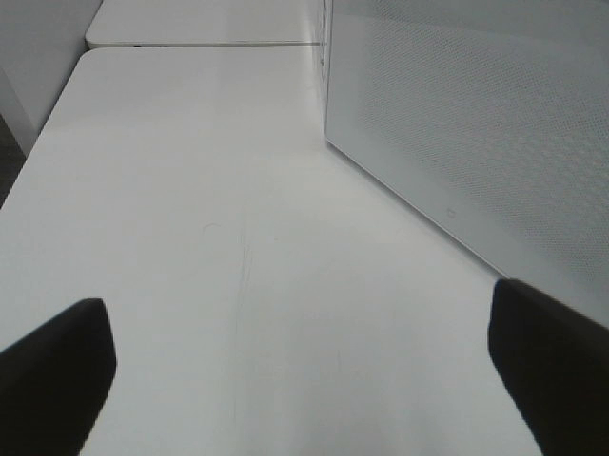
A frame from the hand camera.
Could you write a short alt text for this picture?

Two dark gripper fingers in front of a bare white surface with a grey panel at the upper right.

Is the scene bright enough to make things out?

Yes, the pale surfaces are evenly lit and easy to see.

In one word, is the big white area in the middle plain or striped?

Plain

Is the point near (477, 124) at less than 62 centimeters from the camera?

Yes

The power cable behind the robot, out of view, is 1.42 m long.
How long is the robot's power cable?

The power cable is 1.42 m long.

